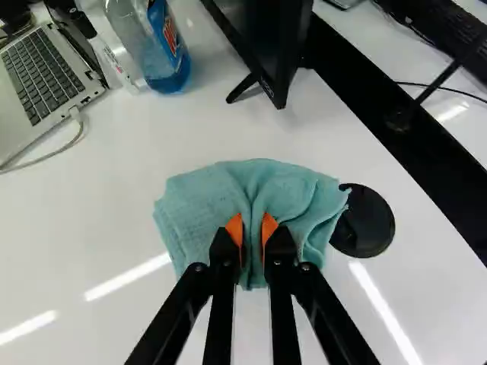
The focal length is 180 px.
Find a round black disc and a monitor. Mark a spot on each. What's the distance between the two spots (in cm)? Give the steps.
Round black disc: pixel (364, 221), depth ≈ 21.4 cm
Monitor: pixel (262, 39), depth ≈ 18.6 cm
Gap in the image plane ≈ 22.9 cm
Depth gap = 21.4 - 18.6 = 2.8 cm
Straight-line distance = √(gap in the image plane² + depth gap²) = √(22.9² + 2.8²) = 23.1 cm
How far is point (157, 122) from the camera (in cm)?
27.7
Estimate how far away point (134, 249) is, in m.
0.215
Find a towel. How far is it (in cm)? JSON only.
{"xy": [201, 208], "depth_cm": 20.0}
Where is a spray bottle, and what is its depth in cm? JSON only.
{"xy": [155, 46], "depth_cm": 22.9}
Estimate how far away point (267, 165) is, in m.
0.212
